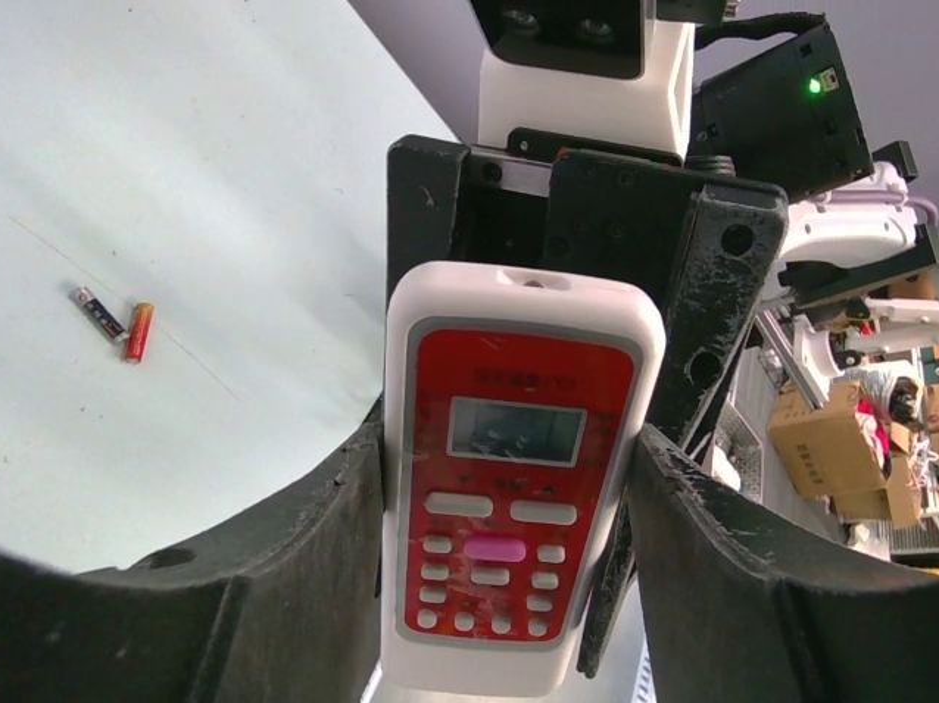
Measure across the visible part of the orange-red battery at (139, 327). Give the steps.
Physical size ≈ 4.3 cm
Edge pixels: (132, 362), (145, 303)
Size in the image = sqrt((145 - 132)^2 + (362 - 303)^2) = 60 px
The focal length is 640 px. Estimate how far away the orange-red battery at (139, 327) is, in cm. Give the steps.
Depth = focal length * physical size / size in the image = 640 * 4.3 / 60 = 45.9 cm
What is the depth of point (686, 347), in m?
0.161
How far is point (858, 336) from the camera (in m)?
1.390
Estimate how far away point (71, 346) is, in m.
0.414
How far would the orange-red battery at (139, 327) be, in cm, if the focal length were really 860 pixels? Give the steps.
Depth = focal length * physical size / size in the image = 860 * 4.3 / 60 = 61.6 cm
